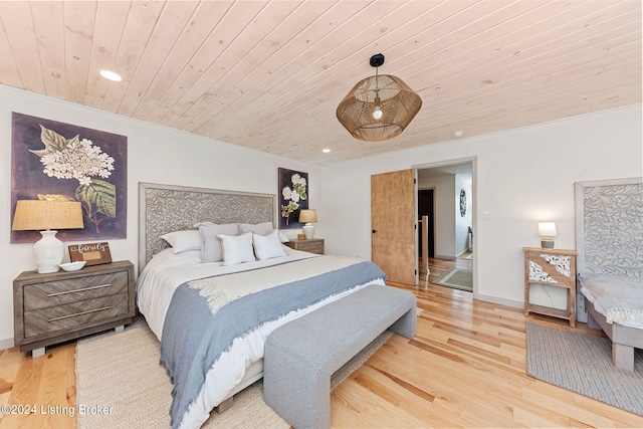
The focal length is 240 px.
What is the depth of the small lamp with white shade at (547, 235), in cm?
274.2
